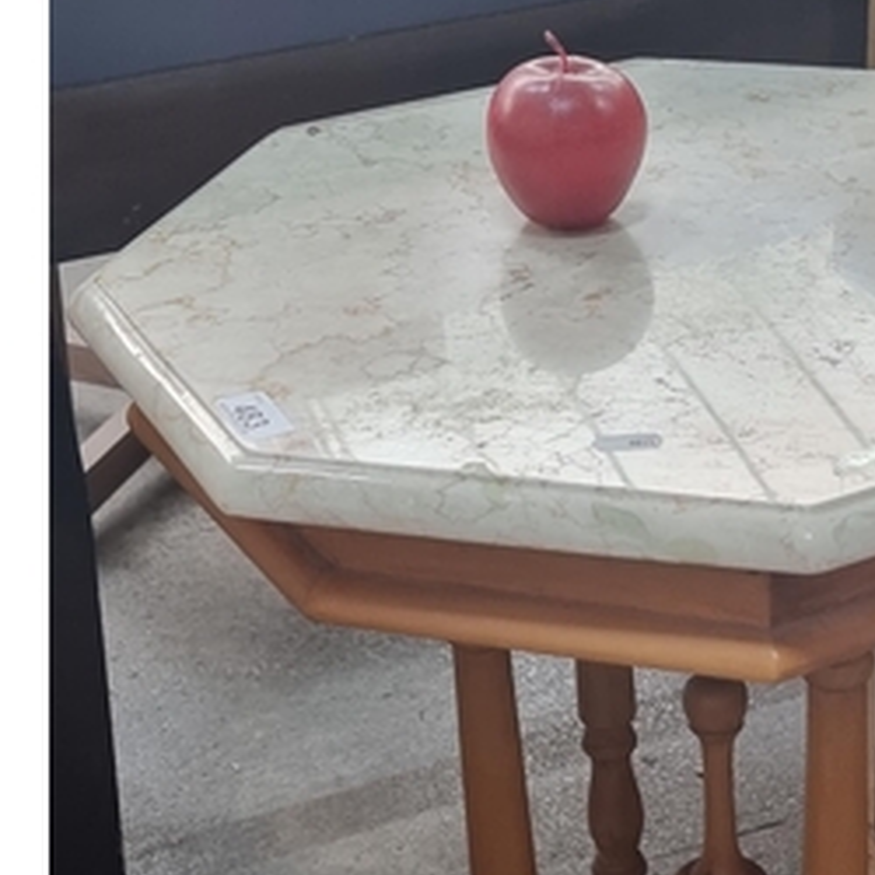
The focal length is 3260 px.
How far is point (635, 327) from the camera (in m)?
1.525
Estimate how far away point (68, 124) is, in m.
1.753
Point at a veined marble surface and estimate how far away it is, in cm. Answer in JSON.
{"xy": [701, 323], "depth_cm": 152.7}
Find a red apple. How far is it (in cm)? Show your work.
Location: (565, 138)
Opposite edges: (551, 33), (575, 229)
Size in pixels = sqrt((575 - 551)^2 + (229 - 33)^2) = 197 px
Real size: about 9.5 cm
Distance = focal length * real size / size in pixels = 3260 * 9.5 / 197 = 157.2 cm
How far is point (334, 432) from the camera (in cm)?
143.7
